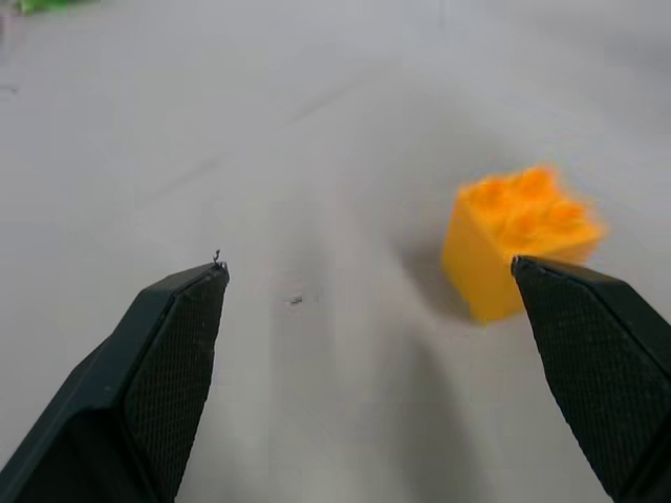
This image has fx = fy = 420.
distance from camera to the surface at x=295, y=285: 170 millimetres
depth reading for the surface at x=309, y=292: 167 millimetres
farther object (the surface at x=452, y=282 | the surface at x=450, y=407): the surface at x=452, y=282
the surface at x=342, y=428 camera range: 130 millimetres
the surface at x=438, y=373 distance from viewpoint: 141 millimetres
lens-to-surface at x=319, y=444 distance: 127 millimetres
